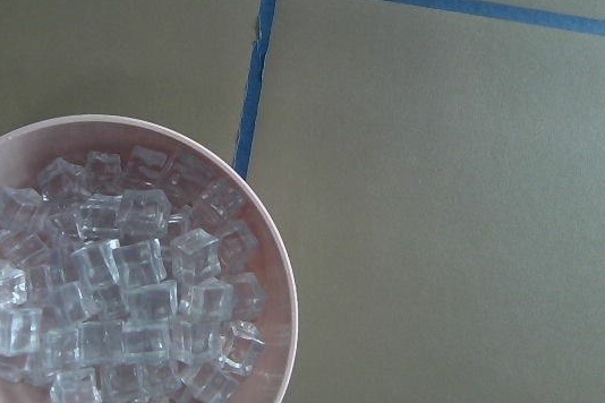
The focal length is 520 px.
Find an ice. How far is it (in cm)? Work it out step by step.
Location: (195, 263)
Edge pixels: (192, 230), (197, 282)
Size in pixels = √((197 - 192)² + (282 - 230)²) = 52 px
Actual size ≈ 2.9 cm
Distance = focal length · actual size / size in pixels = 520 · 2.9 / 52 = 29.0 cm
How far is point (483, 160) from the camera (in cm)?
34.9
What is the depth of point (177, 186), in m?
0.296
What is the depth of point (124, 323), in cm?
29.6
